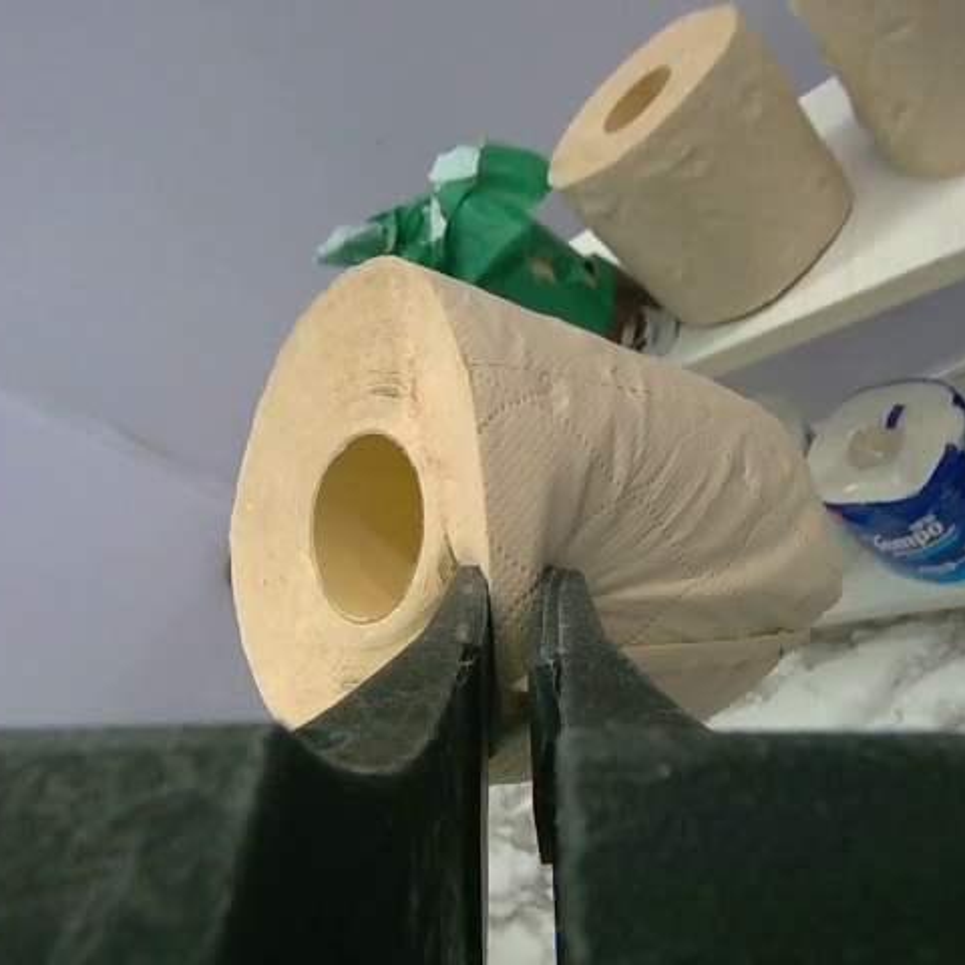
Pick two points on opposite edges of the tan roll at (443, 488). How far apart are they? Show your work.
True size ≈ 14.7 cm
Edges: (236, 494), (811, 480)
Size in the image = √((811 - 236)² + (494 - 480)²) = 575 px
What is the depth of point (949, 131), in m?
0.331
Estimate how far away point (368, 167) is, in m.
0.651
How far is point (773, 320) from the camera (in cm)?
38.6
